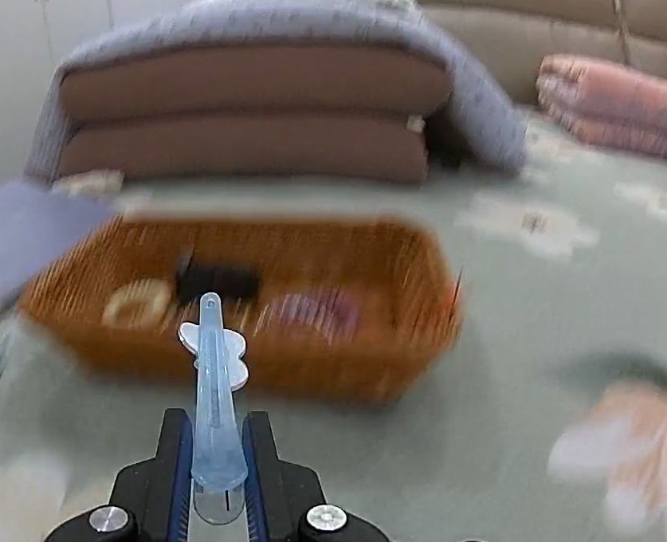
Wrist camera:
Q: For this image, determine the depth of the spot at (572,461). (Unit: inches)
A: 10.1
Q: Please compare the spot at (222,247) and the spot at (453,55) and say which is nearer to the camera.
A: spot at (222,247)
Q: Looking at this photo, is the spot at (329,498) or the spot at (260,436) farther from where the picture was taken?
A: spot at (329,498)
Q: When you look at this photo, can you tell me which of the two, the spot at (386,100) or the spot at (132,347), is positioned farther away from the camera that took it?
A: spot at (386,100)
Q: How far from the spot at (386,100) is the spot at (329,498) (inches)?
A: 24.0
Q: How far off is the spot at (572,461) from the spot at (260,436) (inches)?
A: 9.3
